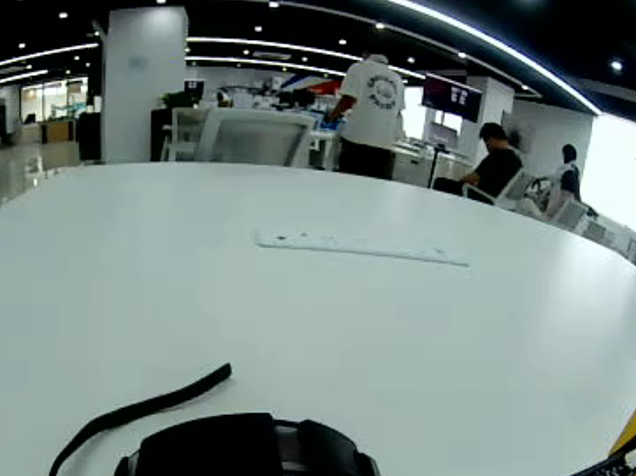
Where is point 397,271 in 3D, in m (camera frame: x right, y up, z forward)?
(0.090, -0.035, 0.413)

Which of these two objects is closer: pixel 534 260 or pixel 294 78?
pixel 534 260

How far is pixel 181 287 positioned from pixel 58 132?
20.899 ft

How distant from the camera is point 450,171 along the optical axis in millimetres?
3980

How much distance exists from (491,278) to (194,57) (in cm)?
681.0

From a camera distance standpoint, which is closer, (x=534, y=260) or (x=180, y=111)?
(x=534, y=260)

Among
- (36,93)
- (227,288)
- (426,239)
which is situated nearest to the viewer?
(227,288)

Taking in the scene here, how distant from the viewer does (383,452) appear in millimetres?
172

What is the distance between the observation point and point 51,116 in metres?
5.03

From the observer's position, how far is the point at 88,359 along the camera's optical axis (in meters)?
0.20

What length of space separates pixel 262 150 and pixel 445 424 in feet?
3.80

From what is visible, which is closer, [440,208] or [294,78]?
[440,208]

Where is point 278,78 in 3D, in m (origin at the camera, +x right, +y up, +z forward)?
(-0.592, 2.873, 6.204)

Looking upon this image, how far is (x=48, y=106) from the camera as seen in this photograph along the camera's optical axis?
495.2 centimetres

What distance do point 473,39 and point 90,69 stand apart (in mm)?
5881

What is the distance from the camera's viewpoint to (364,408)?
0.20 metres

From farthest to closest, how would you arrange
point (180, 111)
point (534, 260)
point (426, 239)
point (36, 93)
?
1. point (36, 93)
2. point (180, 111)
3. point (534, 260)
4. point (426, 239)

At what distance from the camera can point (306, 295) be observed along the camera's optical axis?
1.055ft

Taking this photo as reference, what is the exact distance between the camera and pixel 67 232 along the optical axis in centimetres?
39.0

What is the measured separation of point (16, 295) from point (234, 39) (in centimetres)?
682.6

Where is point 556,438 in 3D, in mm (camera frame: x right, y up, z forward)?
(176, -125, 198)

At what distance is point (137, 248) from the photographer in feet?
1.20

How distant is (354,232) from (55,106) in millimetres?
6739
